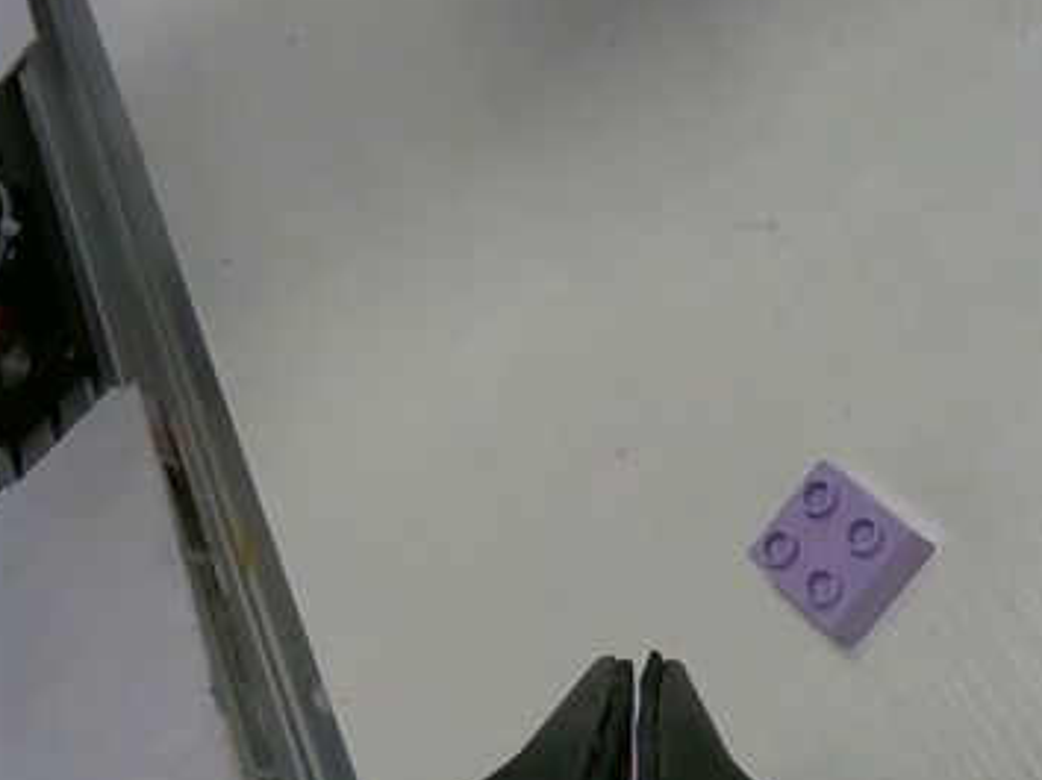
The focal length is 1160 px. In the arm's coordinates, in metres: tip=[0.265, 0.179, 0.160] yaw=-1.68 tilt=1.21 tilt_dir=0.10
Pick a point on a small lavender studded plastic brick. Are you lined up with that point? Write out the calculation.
Small lavender studded plastic brick: at (840, 554)
Where the gripper would land if lowered straight down: (961, 777)
Error right in the picture ≈ -0.022 m
Error up in the picture ≈ 0.052 m
Picture right, in the arm's axes = (cos(yaw), sin(yaw)) = (cos(-1.68), sin(-1.68)) = (-0.109, -0.994)
Picture up, in the arm's axes = (-sin(yaw), cos(yaw)) = (0.994, -0.109)
Move = error right * picture right + error up * picture up = -0.022 * (-0.109, -0.994) + 0.052 * (0.994, -0.109) = (0.054, 0.016) m
Goal = tip + move = (0.265, 0.179) + (0.054, 0.016) = (0.319, 0.195) m
Length of the move = sqrt(0.054^2 + 0.016^2) = 0.056 m
Lined up (within 0.02 m)? 0.056 >= 0.02, so no
